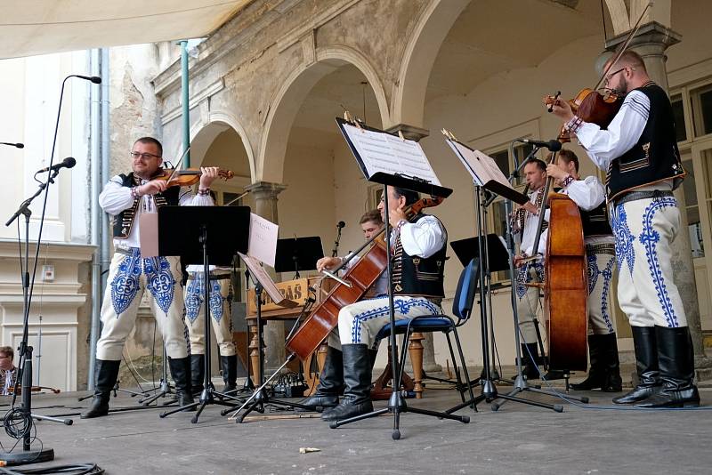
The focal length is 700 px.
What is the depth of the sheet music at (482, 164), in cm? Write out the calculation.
Opposite edges: (446, 136), (510, 186)
True size across the view ~ 40.6 cm
Apparent size = sqrt((510 - 446)**2 + (186 - 136)**2) = 81 px
Distance from the camera = focal length * true size / apparent size = 700 * 40.6 / 81 = 350.9 cm
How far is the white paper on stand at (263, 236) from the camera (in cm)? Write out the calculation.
Opposite edges: (251, 212), (274, 267)
True size across the view ~ 36.2 cm
Apparent size = sqrt((274 - 251)**2 + (267 - 212)**2) = 60 px
Distance from the camera = focal length * true size / apparent size = 700 * 36.2 / 60 = 422.3 cm
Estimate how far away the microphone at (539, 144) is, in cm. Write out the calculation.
Opposite edges: (517, 141), (561, 143)
True size across the view ~ 24.1 cm
Apparent size = sqrt((561 - 517)**2 + (143 - 141)**2) = 44 px
Distance from the camera = focal length * true size / apparent size = 700 * 24.1 / 44 = 383.4 cm
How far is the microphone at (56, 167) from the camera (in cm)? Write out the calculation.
Opposite edges: (37, 171), (76, 163)
True size across the view ~ 22.6 cm
Apparent size = sqrt((76 - 37)**2 + (171 - 163)**2) = 40 px
Distance from the camera = focal length * true size / apparent size = 700 * 22.6 / 40 = 395.5 cm
